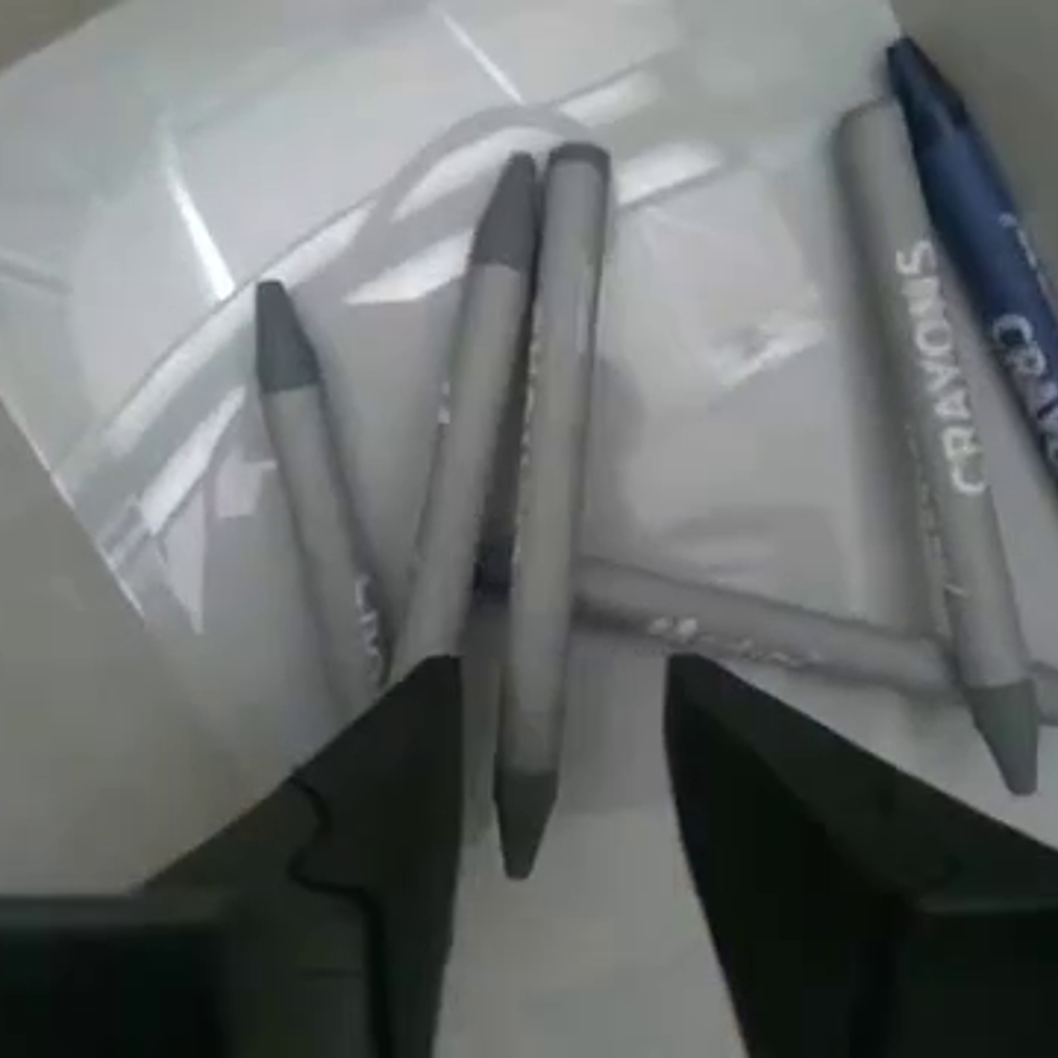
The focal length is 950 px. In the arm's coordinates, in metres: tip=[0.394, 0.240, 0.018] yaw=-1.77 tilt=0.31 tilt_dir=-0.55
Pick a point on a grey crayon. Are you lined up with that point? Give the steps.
Grey crayon: pixel (539, 504)
Where the gripper would land: (568, 703)
Gap right in the image ≈ -0.003 m
Gap up in the image ≈ 0.023 m
Image right, in the arm's axes = (cos(yaw), sin(yaw)) = (cos(-1.77), sin(-1.77)) = (-0.198, -0.980)
Image up, in the arm's axes = (-sin(yaw), cos(yaw)) = (0.980, -0.198)
Move = gap right × image right + gap up × image up = -0.003 × (-0.198, -0.980) + 0.023 × (0.980, -0.198) = (0.023, -0.002) m
Target = tip + move = (0.394, 0.240) + (0.023, -0.002) = (0.417, 0.238) m
Distance to move = √(0.023² + (-0.002)²) = 0.023 m
Lined up (within 0.02 m)? 0.023 ≥ 0.02, so no
